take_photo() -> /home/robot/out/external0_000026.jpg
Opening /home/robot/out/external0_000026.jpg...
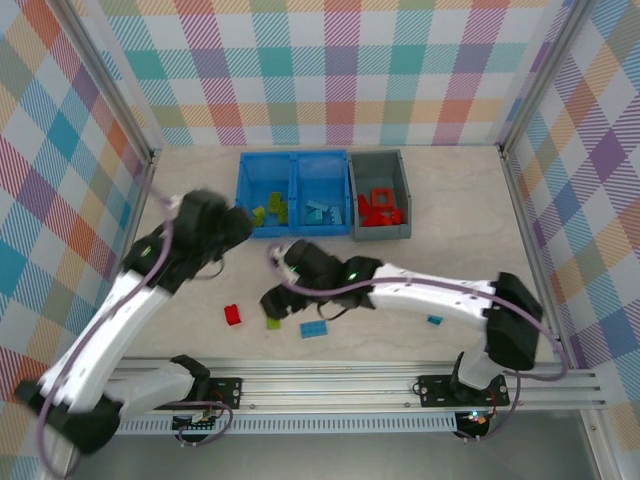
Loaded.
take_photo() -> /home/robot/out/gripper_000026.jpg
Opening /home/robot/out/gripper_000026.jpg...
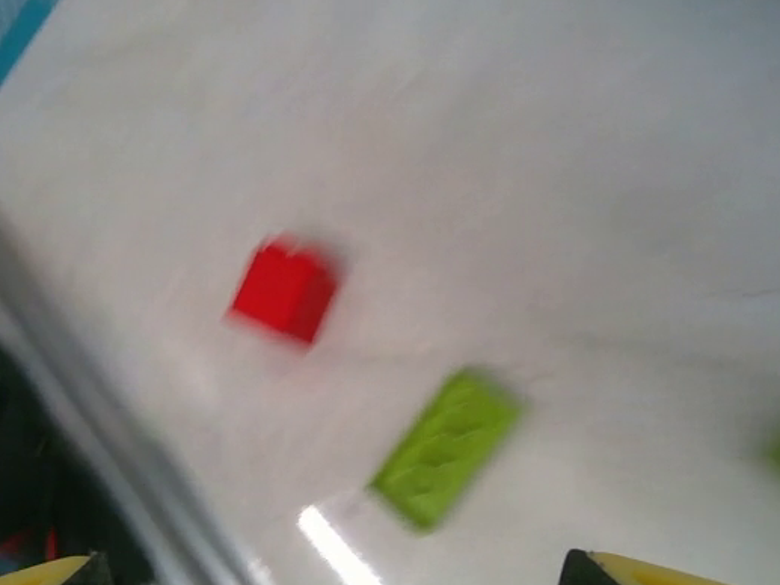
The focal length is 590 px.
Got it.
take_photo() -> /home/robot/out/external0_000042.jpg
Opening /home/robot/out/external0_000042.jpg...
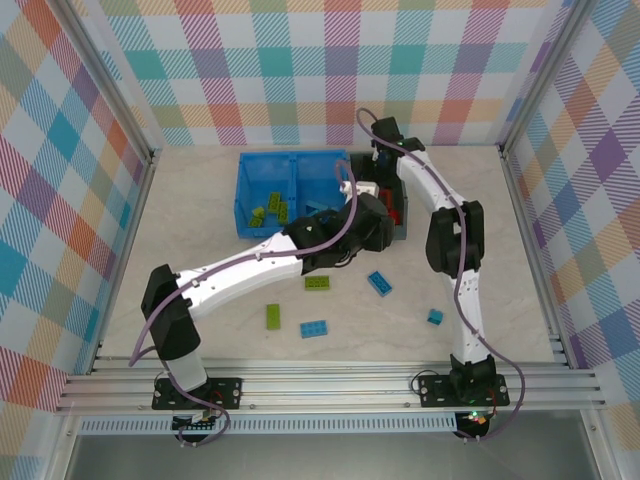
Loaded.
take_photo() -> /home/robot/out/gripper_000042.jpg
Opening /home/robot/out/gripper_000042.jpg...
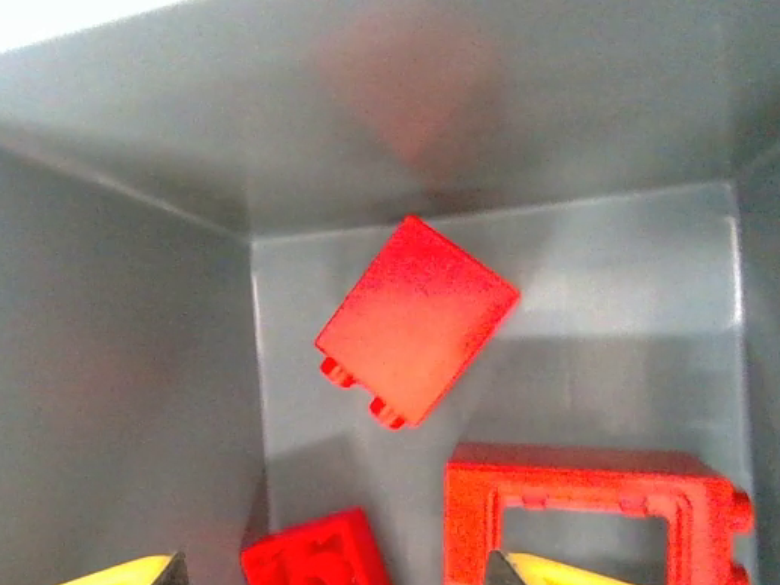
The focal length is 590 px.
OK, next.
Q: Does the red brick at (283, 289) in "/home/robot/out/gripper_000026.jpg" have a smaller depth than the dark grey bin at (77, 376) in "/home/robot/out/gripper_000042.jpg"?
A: no
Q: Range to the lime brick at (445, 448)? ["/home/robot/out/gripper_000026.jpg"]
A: 23.8 centimetres
